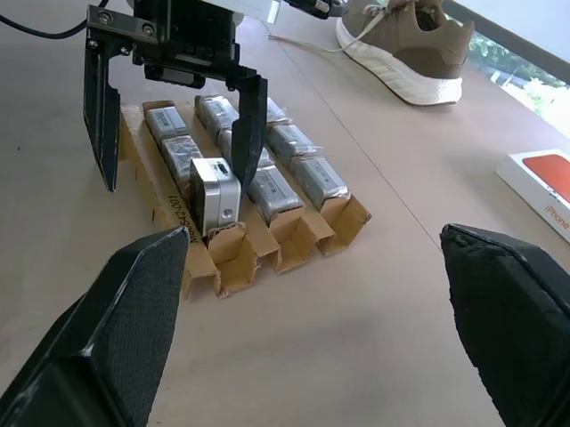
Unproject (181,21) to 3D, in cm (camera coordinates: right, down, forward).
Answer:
(-5.2, -9.9, 18.1)

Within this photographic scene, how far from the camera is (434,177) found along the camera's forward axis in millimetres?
385

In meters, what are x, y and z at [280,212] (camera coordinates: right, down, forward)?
(-0.001, 0.000, 0.241)

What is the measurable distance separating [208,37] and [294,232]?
13.8cm

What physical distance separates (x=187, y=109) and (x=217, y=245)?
147mm

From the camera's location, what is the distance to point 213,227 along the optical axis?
0.732 ft

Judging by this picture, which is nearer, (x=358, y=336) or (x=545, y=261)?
(x=545, y=261)

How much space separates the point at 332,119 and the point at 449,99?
7.35 inches

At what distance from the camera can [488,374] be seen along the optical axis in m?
0.076

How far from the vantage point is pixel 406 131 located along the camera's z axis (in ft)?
1.463

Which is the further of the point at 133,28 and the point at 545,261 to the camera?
the point at 133,28

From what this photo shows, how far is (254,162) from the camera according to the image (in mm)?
227

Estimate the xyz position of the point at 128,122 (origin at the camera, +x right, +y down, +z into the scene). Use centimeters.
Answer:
(-12.1, -7.2, 27.9)

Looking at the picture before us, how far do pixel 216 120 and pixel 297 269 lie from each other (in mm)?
139

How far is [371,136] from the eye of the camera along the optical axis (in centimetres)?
42.1

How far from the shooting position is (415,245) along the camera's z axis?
0.307 metres

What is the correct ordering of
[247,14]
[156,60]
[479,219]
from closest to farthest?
[247,14] < [156,60] < [479,219]

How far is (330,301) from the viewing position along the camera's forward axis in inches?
9.87

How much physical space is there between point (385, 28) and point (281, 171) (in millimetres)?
319

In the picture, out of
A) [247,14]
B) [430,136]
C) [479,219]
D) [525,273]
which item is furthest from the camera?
[430,136]

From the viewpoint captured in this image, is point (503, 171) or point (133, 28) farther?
point (503, 171)

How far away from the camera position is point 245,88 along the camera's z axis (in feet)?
0.733

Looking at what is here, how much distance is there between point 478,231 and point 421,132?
40.3cm
